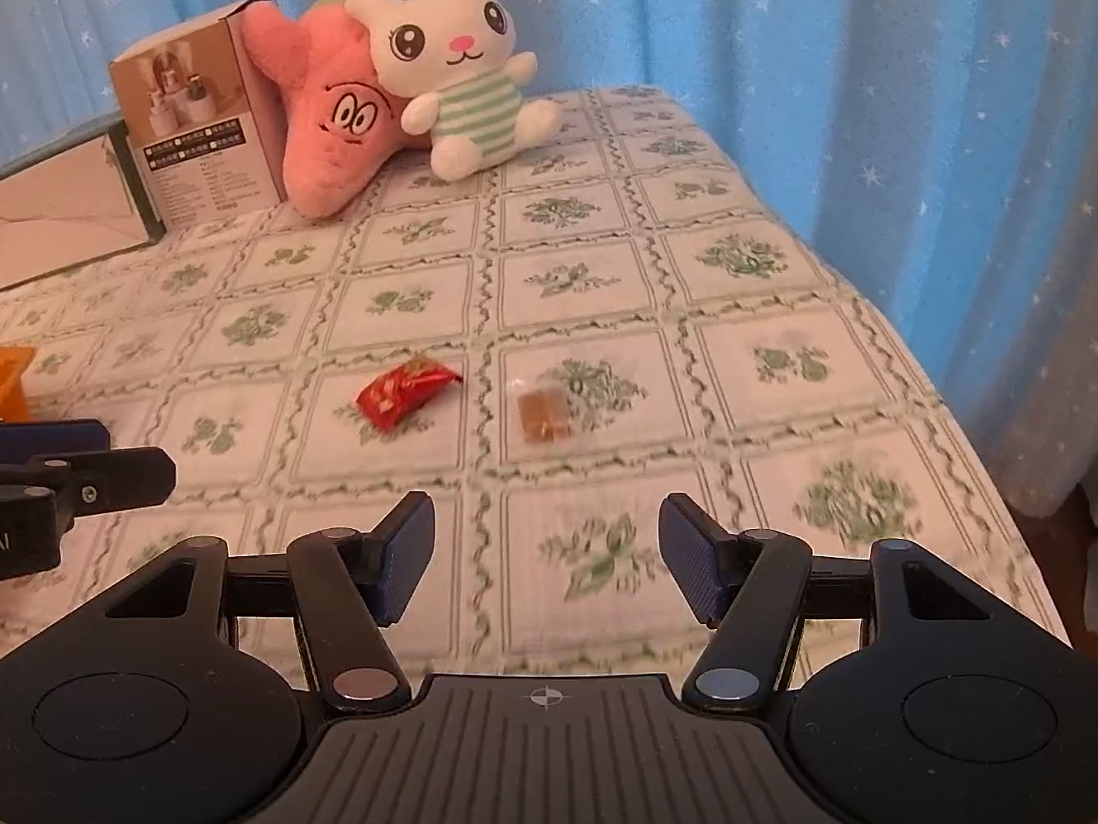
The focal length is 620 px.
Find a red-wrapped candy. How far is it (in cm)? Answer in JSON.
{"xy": [407, 392], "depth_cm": 28.6}
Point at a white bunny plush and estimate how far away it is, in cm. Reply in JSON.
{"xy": [465, 68], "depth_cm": 43.2}
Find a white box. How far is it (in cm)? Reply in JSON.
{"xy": [52, 216], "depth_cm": 45.9}
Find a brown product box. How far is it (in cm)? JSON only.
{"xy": [201, 126], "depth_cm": 45.2}
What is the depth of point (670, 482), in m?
0.244
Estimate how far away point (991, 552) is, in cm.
18.8
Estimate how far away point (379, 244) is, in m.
0.414
